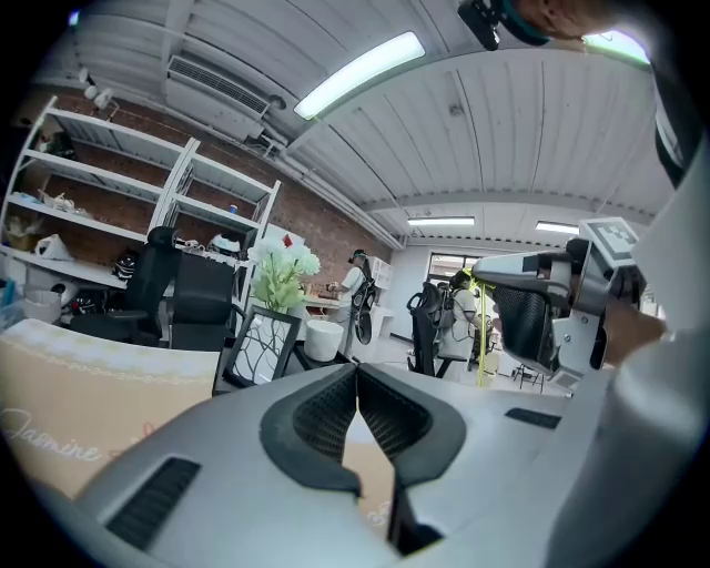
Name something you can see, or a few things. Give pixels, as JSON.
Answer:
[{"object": "stick", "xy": [483, 340]}]

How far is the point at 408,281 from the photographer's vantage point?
175.64 inches

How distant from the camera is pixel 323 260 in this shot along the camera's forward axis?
9.984 feet

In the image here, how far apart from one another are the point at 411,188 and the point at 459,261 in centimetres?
245.6

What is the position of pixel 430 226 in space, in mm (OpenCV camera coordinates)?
(1812, -1341, 3657)

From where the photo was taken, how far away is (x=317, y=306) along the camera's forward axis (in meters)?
2.406

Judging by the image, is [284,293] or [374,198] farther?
[374,198]

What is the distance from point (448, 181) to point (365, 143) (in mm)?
1314

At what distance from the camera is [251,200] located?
75.00 inches

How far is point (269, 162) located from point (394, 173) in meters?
1.874

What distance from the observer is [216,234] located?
1684 millimetres

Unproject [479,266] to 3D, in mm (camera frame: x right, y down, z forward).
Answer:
(136, -18, 157)

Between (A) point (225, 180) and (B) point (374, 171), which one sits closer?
(A) point (225, 180)

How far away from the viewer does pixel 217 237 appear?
54.24 inches

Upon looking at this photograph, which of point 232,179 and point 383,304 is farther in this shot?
point 383,304

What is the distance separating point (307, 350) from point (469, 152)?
98.55 inches

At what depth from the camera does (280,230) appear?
1.789 meters

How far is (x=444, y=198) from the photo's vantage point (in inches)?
92.47
